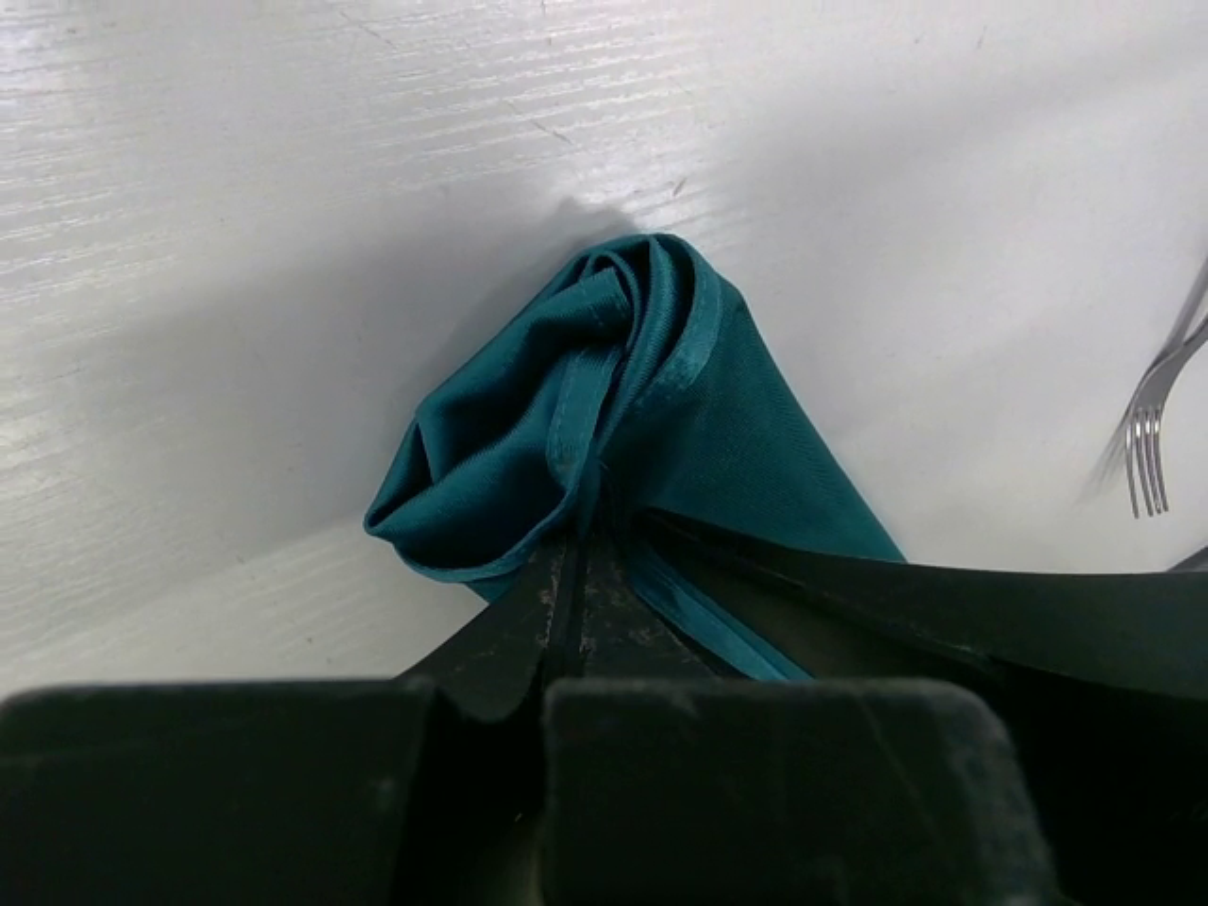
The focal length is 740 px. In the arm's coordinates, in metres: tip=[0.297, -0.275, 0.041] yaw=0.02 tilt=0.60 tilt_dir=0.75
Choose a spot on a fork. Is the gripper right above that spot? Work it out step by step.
Fork: pixel (1142, 419)
Going straight down, the gripper lands at: (525, 478)
Offset right in the picture ~ 0.271 m
Offset up in the picture ~ -0.045 m (as if seen from straight overhead; perspective puts the point's pixel above the landing spot)
Picture right, in the arm's axes = (cos(yaw), sin(yaw)) = (cos(0.02), sin(0.02)) = (1.000, 0.020)
Picture up, in the arm's axes = (-sin(yaw), cos(yaw)) = (-0.020, 1.000)
Move = offset right * picture right + offset up * picture up = 0.271 * (1.000, 0.020) + (-0.045) * (-0.020, 1.000) = (0.272, -0.040) m
Goal = tip + move = (0.297, -0.275) + (0.272, -0.040) = (0.569, -0.315) m
Distance to move = sqrt(0.272**2 + (-0.040)**2) = 0.275 m
Lined up (within 0.02 m)? 0.275 >= 0.02, so no
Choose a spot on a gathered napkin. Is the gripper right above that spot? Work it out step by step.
Gathered napkin: pixel (631, 395)
Going straight down, the gripper lands at: (525, 478)
Offset right in the picture ~ 0.010 m
Offset up in the picture ~ 0.032 m
Picture right, in the arm's axes = (cos(yaw), sin(yaw)) = (cos(0.02), sin(0.02)) = (1.000, 0.020)
Picture up, in the arm's axes = (-sin(yaw), cos(yaw)) = (-0.020, 1.000)
Move = offset right * picture right + offset up * picture up = 0.010 * (1.000, 0.020) + 0.032 * (-0.020, 1.000) = (0.009, 0.032) m
Goal = tip + move = (0.297, -0.275) + (0.009, 0.032) = (0.306, -0.243) m
Distance to move = sqrt(0.009**2 + 0.032**2) = 0.033 m
Lined up (within 0.02 m)? 0.033 >= 0.02, so no
